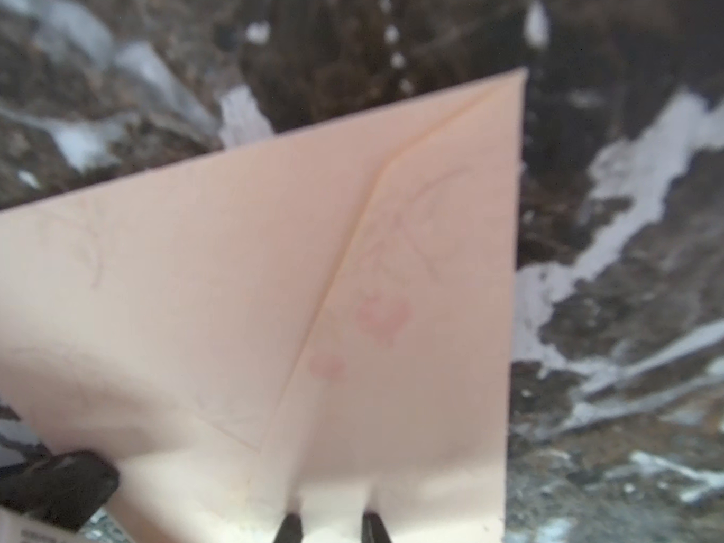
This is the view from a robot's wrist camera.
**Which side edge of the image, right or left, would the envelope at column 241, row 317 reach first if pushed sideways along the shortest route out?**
left

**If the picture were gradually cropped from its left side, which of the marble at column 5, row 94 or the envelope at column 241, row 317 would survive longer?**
the envelope

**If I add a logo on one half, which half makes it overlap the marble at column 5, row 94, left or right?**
left

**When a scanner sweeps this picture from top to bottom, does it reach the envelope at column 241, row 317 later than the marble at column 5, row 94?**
yes

